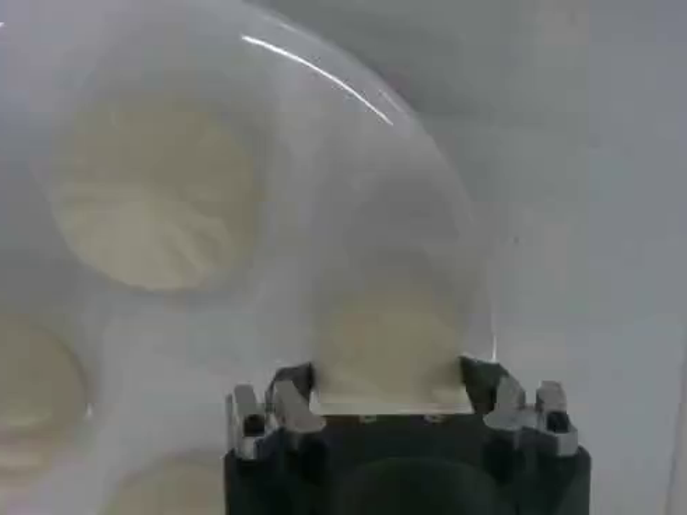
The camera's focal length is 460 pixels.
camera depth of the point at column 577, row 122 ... 262 mm.
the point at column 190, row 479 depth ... 218 mm.
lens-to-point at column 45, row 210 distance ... 195 mm.
